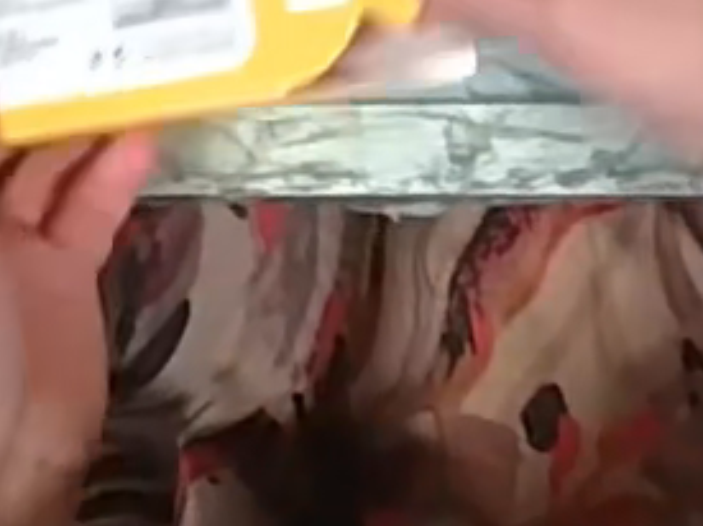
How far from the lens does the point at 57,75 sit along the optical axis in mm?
338

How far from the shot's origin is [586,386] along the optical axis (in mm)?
446

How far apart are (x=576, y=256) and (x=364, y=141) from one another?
9.9 centimetres

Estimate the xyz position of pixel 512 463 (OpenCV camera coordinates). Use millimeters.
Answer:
(48, 60, 453)

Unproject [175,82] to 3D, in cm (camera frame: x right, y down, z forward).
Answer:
(-4.0, -4.1, 32.8)

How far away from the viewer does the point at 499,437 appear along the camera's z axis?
0.455 m

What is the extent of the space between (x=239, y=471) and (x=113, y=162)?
0.580 feet

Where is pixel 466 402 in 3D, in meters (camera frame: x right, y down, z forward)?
(0.035, 0.042, 0.458)

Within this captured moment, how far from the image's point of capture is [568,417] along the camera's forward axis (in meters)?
0.446

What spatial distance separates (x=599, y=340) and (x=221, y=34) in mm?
182

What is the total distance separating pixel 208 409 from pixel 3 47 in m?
0.238

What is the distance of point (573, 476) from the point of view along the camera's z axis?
446 millimetres

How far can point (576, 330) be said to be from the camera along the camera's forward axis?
0.454 metres

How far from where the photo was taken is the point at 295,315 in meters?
0.557

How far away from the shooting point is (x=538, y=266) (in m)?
0.463

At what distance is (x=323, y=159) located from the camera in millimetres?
398
